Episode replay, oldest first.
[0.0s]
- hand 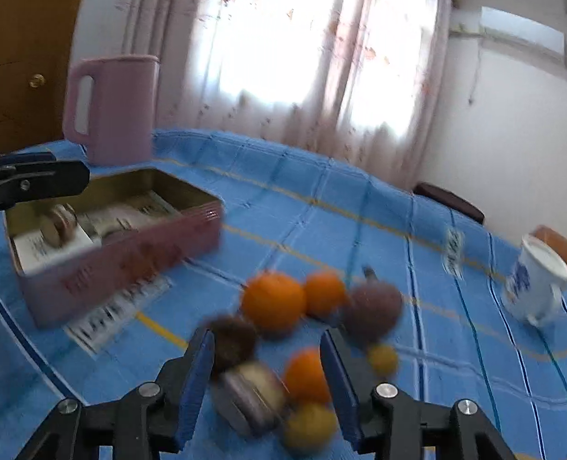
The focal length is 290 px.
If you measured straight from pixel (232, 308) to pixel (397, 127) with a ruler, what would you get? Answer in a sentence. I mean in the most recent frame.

Between pixel (232, 308) and pixel (397, 127), the distance is 2165 millimetres.

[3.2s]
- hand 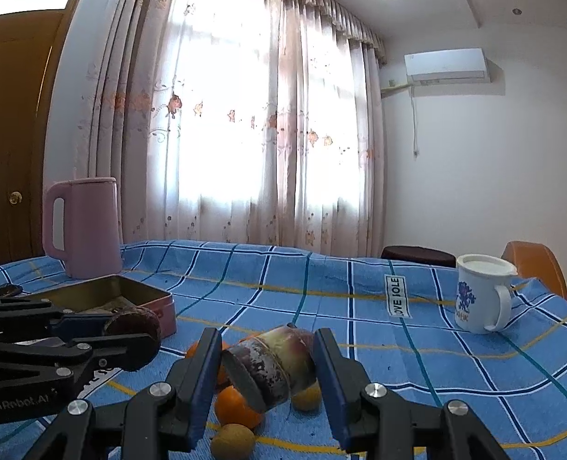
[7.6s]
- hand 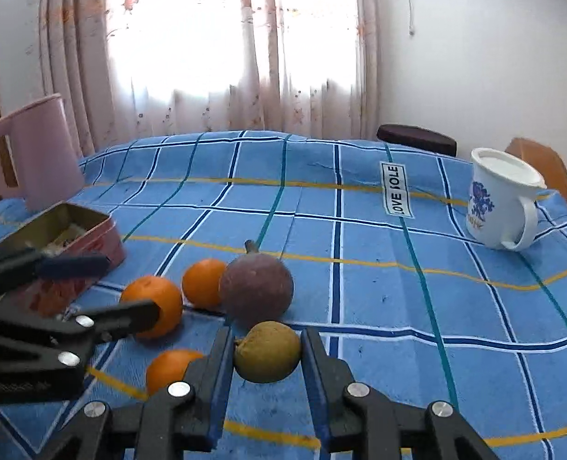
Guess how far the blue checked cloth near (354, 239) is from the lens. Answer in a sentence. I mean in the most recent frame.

The distance between the camera and the blue checked cloth near (354, 239) comes out to 279 millimetres.

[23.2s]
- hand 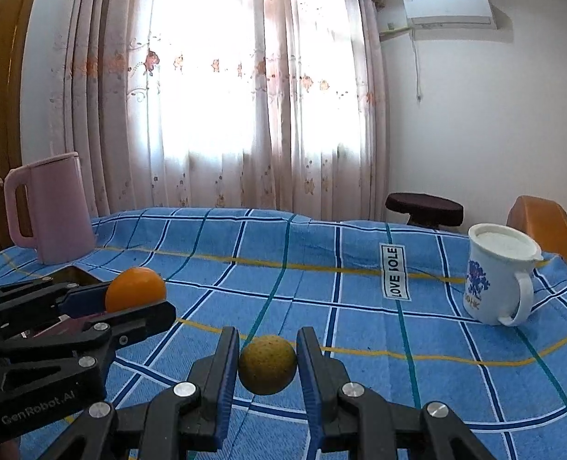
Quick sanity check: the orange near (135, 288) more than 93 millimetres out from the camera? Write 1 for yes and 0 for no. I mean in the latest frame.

1

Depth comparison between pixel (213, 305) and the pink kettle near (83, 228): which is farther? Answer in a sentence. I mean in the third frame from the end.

Between pixel (213, 305) and the pink kettle near (83, 228), the object deeper in the scene is the pink kettle near (83, 228).

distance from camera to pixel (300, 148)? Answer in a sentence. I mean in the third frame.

The distance between the lens and pixel (300, 148) is 402 millimetres.

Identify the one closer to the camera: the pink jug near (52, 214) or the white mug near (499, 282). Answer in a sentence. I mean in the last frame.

Between the white mug near (499, 282) and the pink jug near (52, 214), the nearer to the camera turns out to be the white mug.

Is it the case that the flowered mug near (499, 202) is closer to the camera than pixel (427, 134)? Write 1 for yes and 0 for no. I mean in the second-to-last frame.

1

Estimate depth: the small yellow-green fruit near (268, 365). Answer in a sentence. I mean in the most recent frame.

Looking through the camera, the small yellow-green fruit near (268, 365) is about 107 millimetres away.

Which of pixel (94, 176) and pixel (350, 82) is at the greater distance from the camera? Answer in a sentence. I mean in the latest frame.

Of the pair pixel (94, 176) and pixel (350, 82), the one farther out is pixel (350, 82).

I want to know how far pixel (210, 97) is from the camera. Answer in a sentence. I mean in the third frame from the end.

The estimated depth of pixel (210, 97) from the camera is 1328 millimetres.

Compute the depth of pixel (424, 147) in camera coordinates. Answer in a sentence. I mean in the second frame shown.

The estimated depth of pixel (424, 147) from the camera is 2312 millimetres.

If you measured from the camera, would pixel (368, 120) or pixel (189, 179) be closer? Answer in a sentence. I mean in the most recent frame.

Measured from the camera, the closer of pixel (368, 120) and pixel (189, 179) is pixel (189, 179).

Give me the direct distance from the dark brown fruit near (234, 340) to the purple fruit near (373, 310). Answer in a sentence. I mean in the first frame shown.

The dark brown fruit near (234, 340) and the purple fruit near (373, 310) are 98 millimetres apart.

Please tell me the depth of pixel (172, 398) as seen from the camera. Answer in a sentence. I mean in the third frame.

From where the picture was taken, pixel (172, 398) is about 65 millimetres away.

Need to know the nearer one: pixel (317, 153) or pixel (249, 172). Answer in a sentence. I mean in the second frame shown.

Between pixel (317, 153) and pixel (249, 172), the one that comes first in depth is pixel (249, 172).

